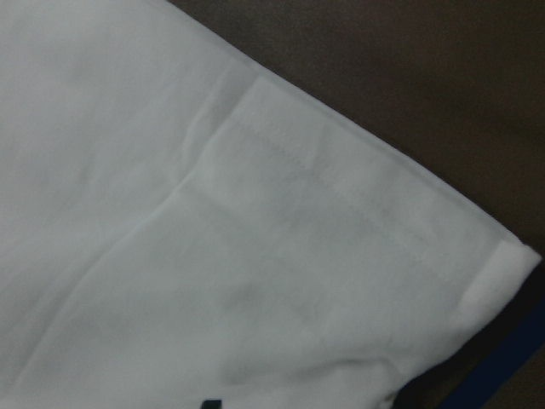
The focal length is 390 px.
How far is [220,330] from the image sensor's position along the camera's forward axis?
15.8 cm

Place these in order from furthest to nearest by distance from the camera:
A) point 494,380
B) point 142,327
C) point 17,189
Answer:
point 17,189
point 142,327
point 494,380

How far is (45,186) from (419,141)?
0.175 metres

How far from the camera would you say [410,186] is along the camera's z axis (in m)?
0.144

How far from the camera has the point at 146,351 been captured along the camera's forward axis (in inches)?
6.63

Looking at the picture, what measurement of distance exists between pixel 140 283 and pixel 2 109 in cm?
12.4

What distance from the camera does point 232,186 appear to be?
163mm

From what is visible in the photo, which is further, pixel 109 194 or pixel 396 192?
pixel 109 194

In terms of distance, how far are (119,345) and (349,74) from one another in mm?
150

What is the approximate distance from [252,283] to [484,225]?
0.283 ft

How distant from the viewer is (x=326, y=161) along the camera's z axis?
6.00 inches

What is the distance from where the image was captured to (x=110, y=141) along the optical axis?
0.183 meters

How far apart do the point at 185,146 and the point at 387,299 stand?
10.3cm

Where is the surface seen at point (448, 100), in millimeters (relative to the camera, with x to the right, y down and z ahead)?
(62, -37, 140)

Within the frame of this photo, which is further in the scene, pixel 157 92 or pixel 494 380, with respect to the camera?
pixel 157 92

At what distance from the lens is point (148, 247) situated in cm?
17.3

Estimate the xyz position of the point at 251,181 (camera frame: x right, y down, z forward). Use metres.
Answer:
(-0.009, -0.009, 0.161)

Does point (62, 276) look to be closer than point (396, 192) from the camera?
No

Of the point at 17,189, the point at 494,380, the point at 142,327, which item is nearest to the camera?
the point at 494,380

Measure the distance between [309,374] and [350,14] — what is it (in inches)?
5.43

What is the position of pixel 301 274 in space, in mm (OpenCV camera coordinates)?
(10, 27, 150)

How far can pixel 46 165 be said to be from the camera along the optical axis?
0.642 ft

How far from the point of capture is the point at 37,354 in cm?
18.8
